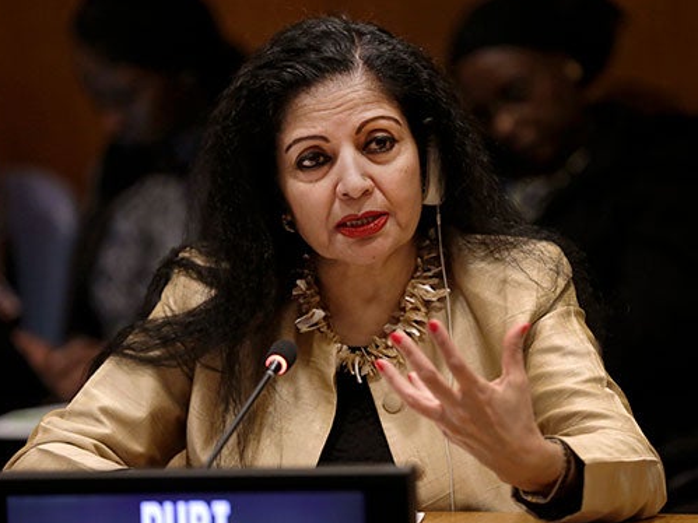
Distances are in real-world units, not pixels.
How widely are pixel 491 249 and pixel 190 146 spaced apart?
4417 mm

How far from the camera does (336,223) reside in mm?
5130

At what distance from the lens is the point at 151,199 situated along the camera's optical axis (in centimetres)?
967

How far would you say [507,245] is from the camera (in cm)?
534

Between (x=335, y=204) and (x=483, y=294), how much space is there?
0.30 meters

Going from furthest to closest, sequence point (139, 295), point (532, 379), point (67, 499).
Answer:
1. point (139, 295)
2. point (532, 379)
3. point (67, 499)

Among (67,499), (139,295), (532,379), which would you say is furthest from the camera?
(139,295)

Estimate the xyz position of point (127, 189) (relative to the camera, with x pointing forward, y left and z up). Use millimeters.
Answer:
(10003, 685, 223)

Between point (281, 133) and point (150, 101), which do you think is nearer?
point (281, 133)

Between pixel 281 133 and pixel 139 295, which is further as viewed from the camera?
pixel 139 295

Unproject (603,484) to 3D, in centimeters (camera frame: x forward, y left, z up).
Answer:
(449, -35, -31)

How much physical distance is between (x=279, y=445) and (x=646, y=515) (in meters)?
0.67

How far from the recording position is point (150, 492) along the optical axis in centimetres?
376

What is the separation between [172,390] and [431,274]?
1.55 ft

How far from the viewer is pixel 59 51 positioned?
11972mm

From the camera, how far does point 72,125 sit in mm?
12009

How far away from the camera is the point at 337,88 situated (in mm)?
5186

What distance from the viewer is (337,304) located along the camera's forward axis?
540 cm

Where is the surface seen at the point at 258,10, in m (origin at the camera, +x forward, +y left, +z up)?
(11.13, 0.31, 0.87)

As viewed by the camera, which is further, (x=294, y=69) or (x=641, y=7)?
(x=641, y=7)

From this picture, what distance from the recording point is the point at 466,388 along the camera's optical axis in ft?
13.5

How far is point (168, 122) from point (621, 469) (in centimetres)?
556

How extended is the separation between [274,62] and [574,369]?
78 cm
